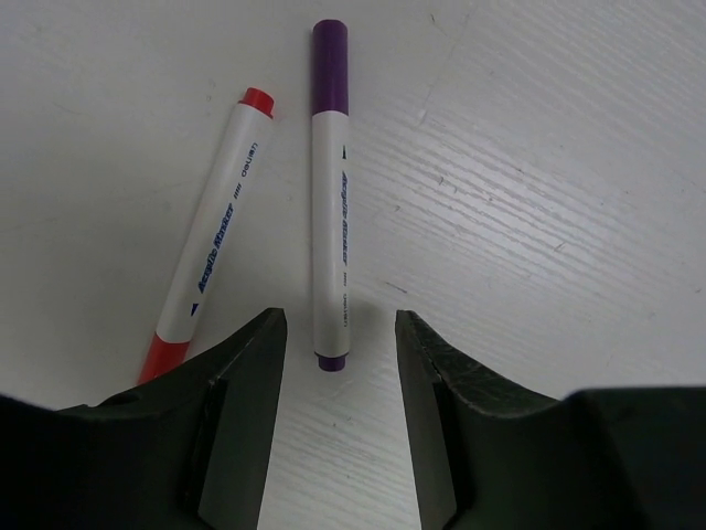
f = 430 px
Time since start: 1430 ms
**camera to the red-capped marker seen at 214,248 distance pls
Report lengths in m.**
0.152m.

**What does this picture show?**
Two markers with white barrels lie on a pale, scuffed surface, with dark gripper fingers reaching in from the bottom of the view.

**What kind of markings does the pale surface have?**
It has faint parallel lines along with small dark specks and scuffs.

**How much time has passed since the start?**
1430 ms

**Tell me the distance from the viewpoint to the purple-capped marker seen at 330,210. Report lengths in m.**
0.155m.

